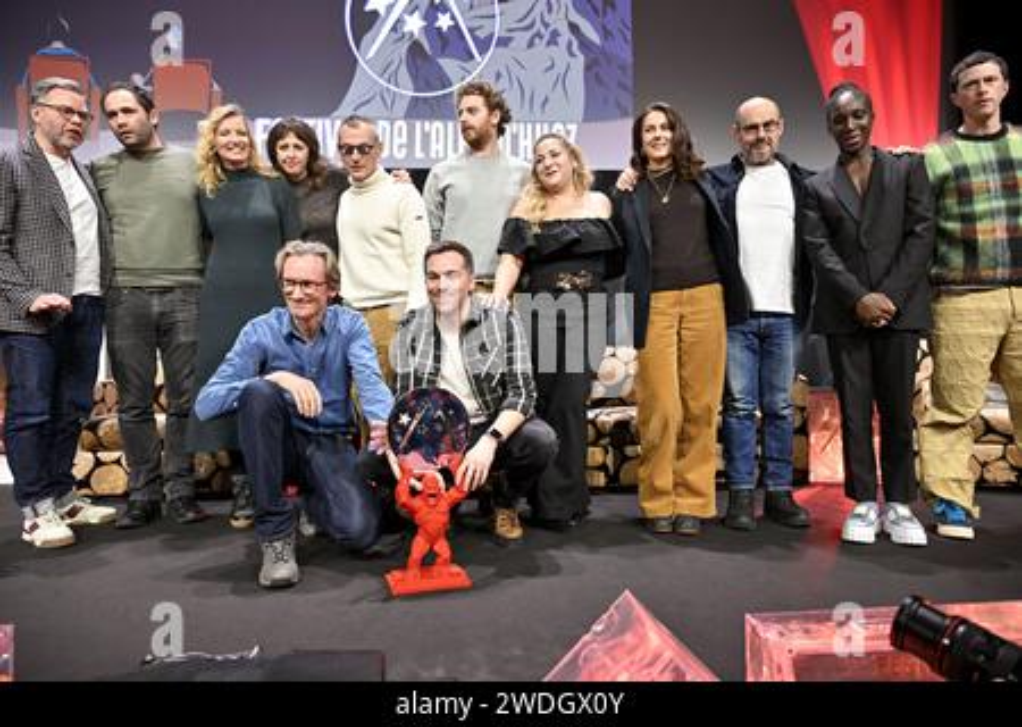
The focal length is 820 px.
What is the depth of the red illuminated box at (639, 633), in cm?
140.9
